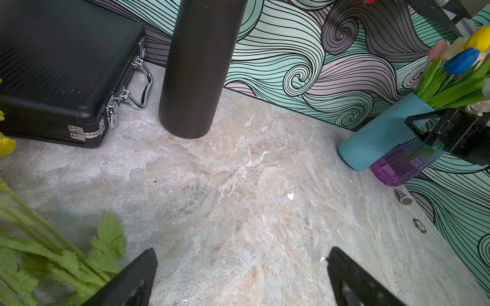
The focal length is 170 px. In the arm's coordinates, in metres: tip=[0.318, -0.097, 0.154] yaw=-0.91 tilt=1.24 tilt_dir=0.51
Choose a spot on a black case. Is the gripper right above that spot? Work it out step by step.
Black case: pixel (70, 46)
Spot straight below the gripper: (189, 291)
Gap right in the picture ≈ -0.245 m
Gap up in the picture ≈ 0.262 m
Picture right, in the arm's axes = (cos(yaw), sin(yaw)) = (cos(-0.91), sin(-0.91)) = (0.614, -0.790)
Picture up, in the arm's axes = (-sin(yaw), cos(yaw)) = (0.790, 0.614)
Move = gap right * picture right + gap up * picture up = -0.245 * (0.614, -0.790) + 0.262 * (0.790, 0.614) = (0.057, 0.354) m
Goal = tip + move = (0.318, -0.097) + (0.057, 0.354) = (0.375, 0.257) m
Distance to move = sqrt(0.057^2 + 0.354^2) = 0.359 m
Lined up (within 0.02 m)? 0.359 >= 0.02, so no
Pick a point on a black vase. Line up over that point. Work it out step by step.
Black vase: pixel (208, 23)
Spot straight below the gripper: (189, 291)
Gap right in the picture ≈ -0.057 m (as if seen from straight overhead; perspective puts the point's pixel right of the landing spot)
Gap up in the picture ≈ 0.223 m
Picture right, in the arm's axes = (cos(yaw), sin(yaw)) = (cos(-0.91), sin(-0.91)) = (0.614, -0.790)
Picture up, in the arm's axes = (-sin(yaw), cos(yaw)) = (0.790, 0.614)
Move = gap right * picture right + gap up * picture up = -0.057 * (0.614, -0.790) + 0.223 * (0.790, 0.614) = (0.141, 0.182) m
Goal = tip + move = (0.318, -0.097) + (0.141, 0.182) = (0.459, 0.085) m
Distance to move = sqrt(0.141^2 + 0.182^2) = 0.230 m
Lined up before moving (within 0.02 m)? 0.230 >= 0.02, so no
